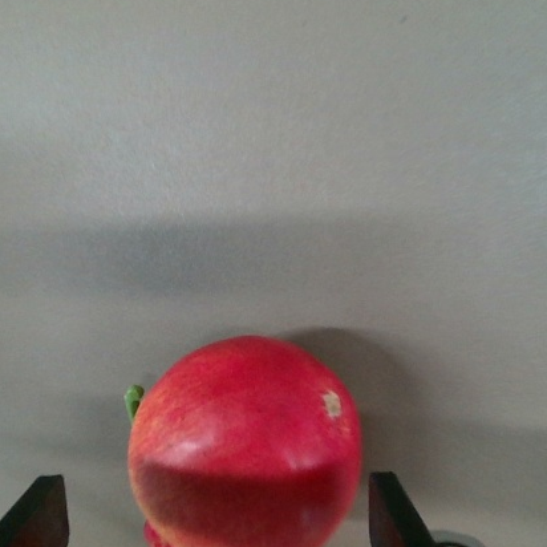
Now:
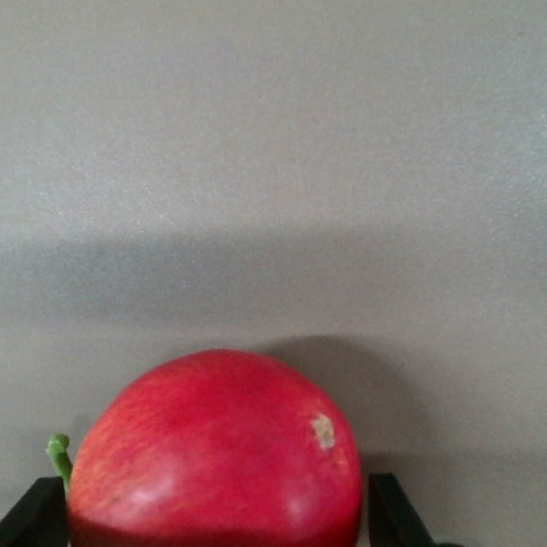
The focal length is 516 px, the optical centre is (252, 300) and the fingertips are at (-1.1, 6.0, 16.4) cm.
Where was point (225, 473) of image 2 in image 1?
[254, 430]
